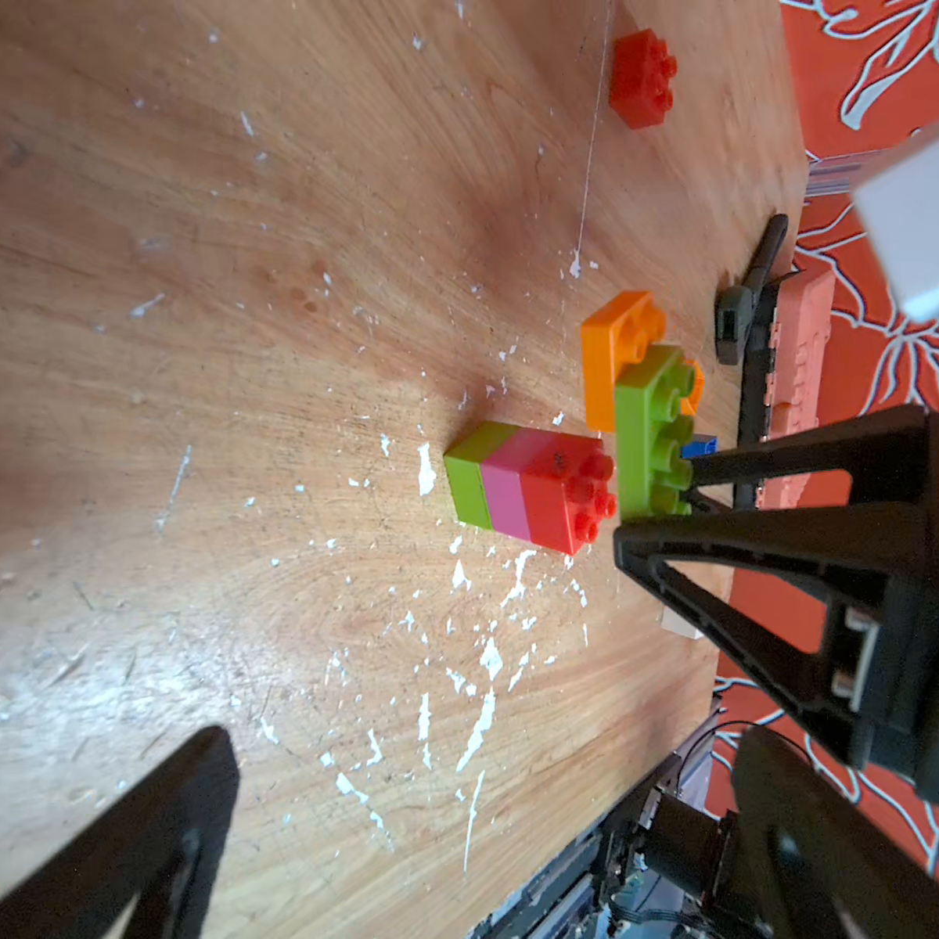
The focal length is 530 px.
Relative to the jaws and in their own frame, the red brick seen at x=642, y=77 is eight centimetres right, thirteen centimetres up and twenty-seven centimetres forward.
